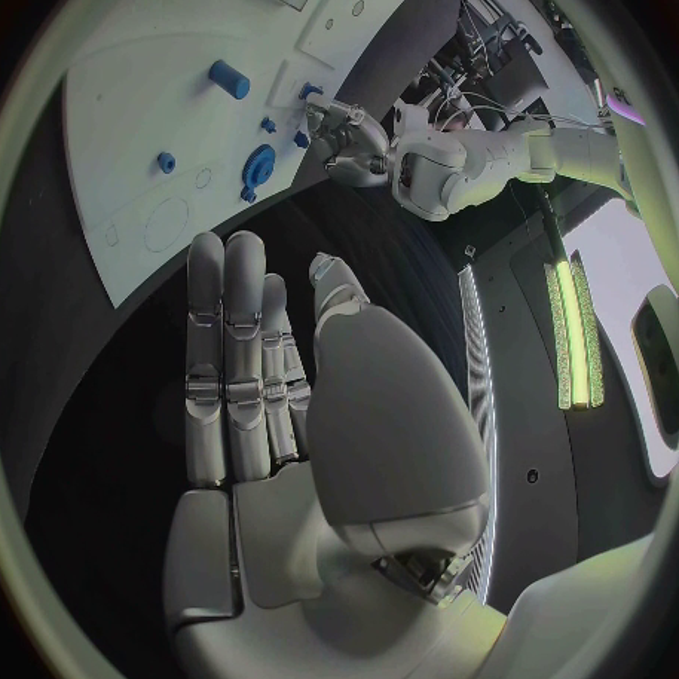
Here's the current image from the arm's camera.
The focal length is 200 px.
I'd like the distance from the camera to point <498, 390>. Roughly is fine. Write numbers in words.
One thousand three hundred thirty-two millimetres
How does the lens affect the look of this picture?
It gives a wide fisheye view, with curved lines and dark, rounded corners.
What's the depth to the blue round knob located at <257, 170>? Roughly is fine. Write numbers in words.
Two hundred forty-two millimetres
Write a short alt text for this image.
A fisheye view of a grey robotic hand in front, with another robotic hand reaching toward blue parts on a white surface.
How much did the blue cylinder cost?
The photo can't show that.
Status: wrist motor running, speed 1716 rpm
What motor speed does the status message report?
1716 rpm
